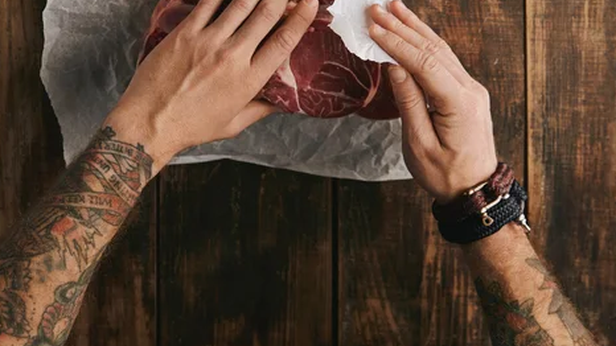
depth of the red beaded bracelet seen at [476, 197]
Tell me briefly.
I'd say 35.1 inches.

How far away does the black braided bracelet seen at [493, 213] sit from the point where this was shot? Tell me briefly.
Roughly 34.9 inches from the viewpoint.

Estimate the distance that separates the black braided bracelet seen at [493, 213] and the red beaded bracelet seen at [476, 197]. Tell me briefly.
About 0.8 inches.

Tell me the distance between the camera and the spot at pixel [329, 243]. Tell me briefly.
It's 39.7 inches away.

need distance the raw meat steak seen at [315, 53] to the spot at pixel [604, 28]
Tell me briefly.
Straight line: 11.3 inches.

Estimate the true distance between the spot at pixel [23, 264] and the spot at pixel [339, 196]. Tell me briefly.
12.6 inches or so.

Is the raw meat steak seen at [315, 53] more distant from the camera than 20 inches?
Yep

Find the distance between the spot at pixel [604, 28] and the camera. Tell me briefly.
About 39.2 inches.

